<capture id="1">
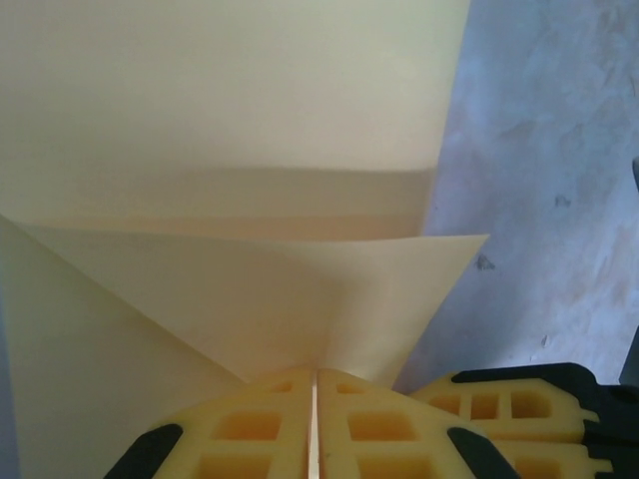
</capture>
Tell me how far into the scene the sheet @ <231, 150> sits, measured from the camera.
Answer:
3.1 inches from the camera.
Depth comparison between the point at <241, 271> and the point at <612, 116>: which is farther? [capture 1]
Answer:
Probably the point at <612, 116>.
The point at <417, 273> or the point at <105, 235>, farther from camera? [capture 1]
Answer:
I think the point at <417, 273>.
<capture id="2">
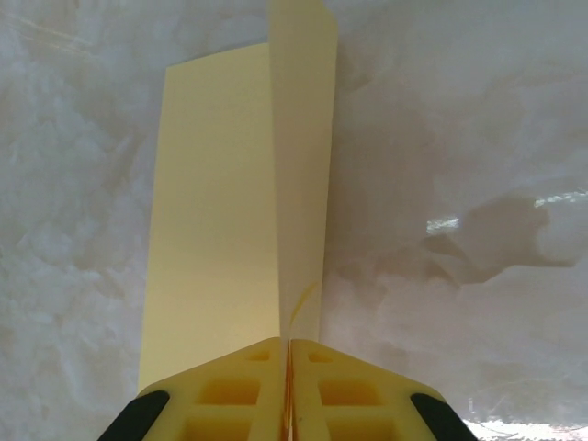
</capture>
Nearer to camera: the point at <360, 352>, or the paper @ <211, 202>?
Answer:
It's the point at <360, 352>.
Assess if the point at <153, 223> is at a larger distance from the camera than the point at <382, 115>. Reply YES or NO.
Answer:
YES
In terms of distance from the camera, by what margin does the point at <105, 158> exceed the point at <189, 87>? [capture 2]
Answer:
Depth difference is 1.4 inches.
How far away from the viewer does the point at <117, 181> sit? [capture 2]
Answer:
Somewhere near 8.3 inches.
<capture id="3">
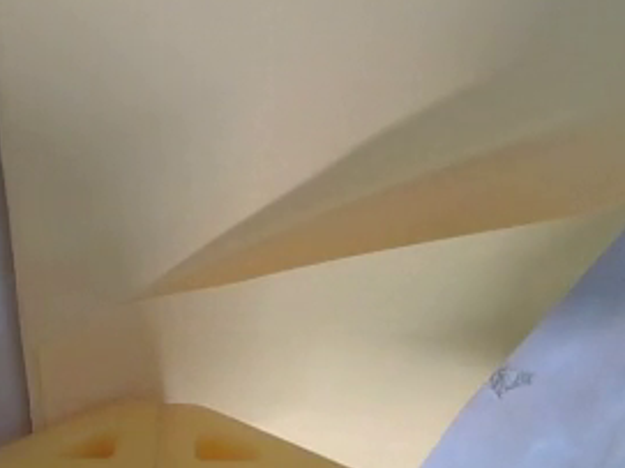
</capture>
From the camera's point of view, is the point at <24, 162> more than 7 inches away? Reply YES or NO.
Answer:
NO
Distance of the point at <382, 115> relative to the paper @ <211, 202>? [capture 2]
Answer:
I'd say 3.4 inches.
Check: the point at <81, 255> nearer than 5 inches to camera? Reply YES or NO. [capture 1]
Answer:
YES
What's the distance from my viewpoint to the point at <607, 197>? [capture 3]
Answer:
I'd estimate 5.9 inches.
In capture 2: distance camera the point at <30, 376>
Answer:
The point at <30, 376> sits about 10.8 inches away.
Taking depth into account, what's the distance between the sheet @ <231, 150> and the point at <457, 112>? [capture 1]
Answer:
Close to 2.8 inches.
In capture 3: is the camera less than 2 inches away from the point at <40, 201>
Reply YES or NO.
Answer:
NO
